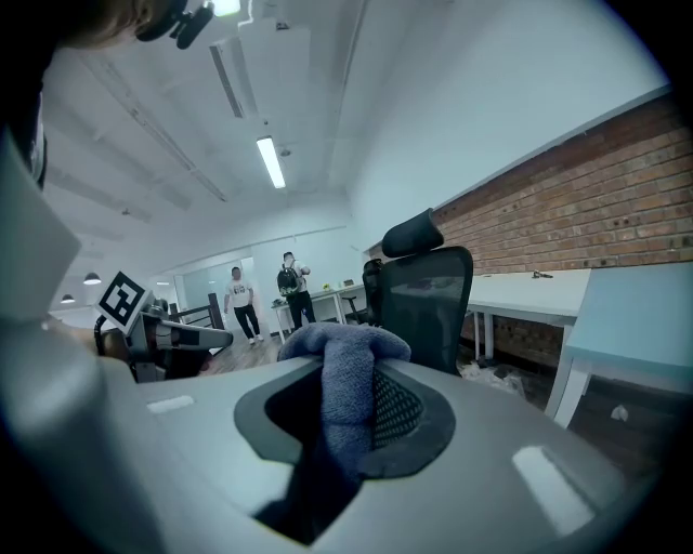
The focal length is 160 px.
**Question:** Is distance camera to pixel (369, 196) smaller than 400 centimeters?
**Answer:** yes

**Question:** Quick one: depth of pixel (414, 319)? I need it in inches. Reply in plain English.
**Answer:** Along the camera's viewing axis, pixel (414, 319) is 26.3 inches out.

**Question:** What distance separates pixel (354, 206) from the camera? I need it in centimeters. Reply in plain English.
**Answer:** The camera is separated from pixel (354, 206) by 335.2 centimeters.

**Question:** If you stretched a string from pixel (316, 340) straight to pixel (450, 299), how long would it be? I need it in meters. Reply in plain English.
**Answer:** The actual distance between pixel (316, 340) and pixel (450, 299) is close to 0.548 meters.

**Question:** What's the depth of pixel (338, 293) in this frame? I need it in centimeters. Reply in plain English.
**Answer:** The distance from the camera to pixel (338, 293) is 303.9 centimeters.

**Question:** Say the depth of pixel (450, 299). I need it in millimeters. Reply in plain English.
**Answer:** Measured from the camera, pixel (450, 299) is 506 millimeters away.

